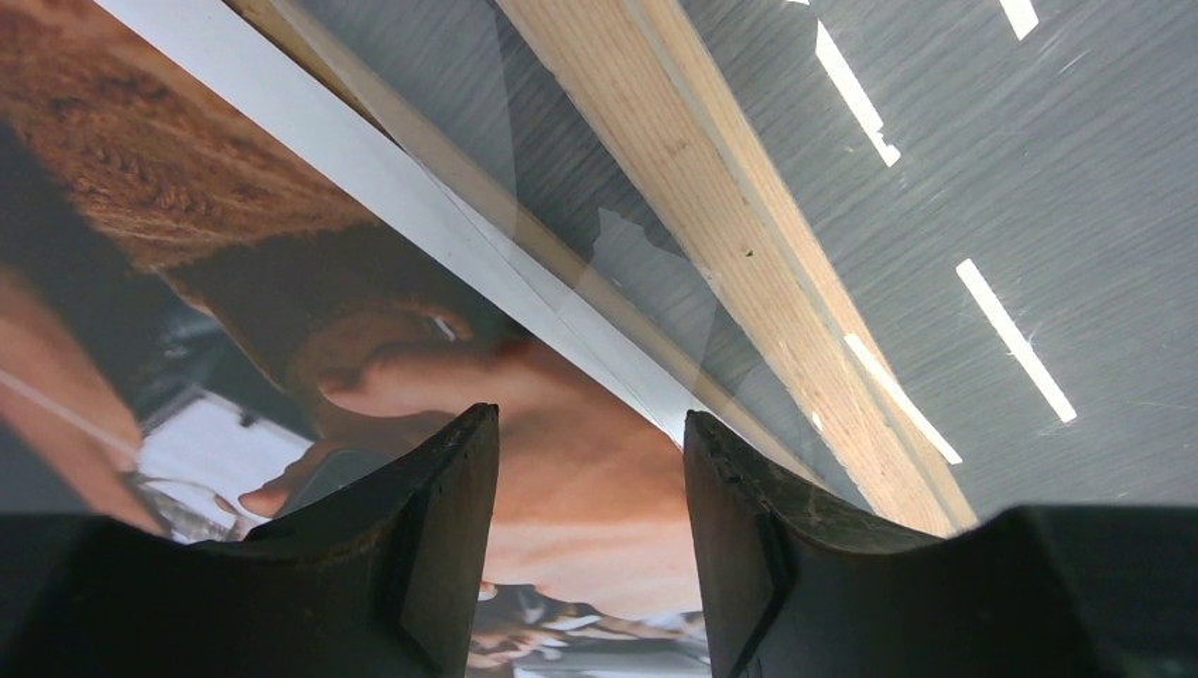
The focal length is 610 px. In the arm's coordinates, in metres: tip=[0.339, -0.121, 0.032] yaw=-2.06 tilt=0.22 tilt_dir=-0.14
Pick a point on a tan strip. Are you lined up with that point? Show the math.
Tan strip: pixel (622, 50)
Where the gripper would land: (592, 386)
Error right in the image ~ 0.006 m
Error up in the image ~ 0.082 m
Image right, in the arm's axes = (cos(yaw), sin(yaw)) = (cos(-2.06), sin(-2.06)) = (-0.470, -0.883)
Image up, in the arm's axes = (-sin(yaw), cos(yaw)) = (0.883, -0.470)
Move = error right * image right + error up * image up = 0.006 * (-0.470, -0.883) + 0.082 * (0.883, -0.470) = (0.070, -0.044) m
Target = tip + move = (0.339, -0.121) + (0.070, -0.044) = (0.409, -0.165) m
Length of the move = sqrt(0.070**2 + (-0.044)**2) = 0.083 m
Lined up (within 0.02 m)? 0.083 >= 0.02, so no
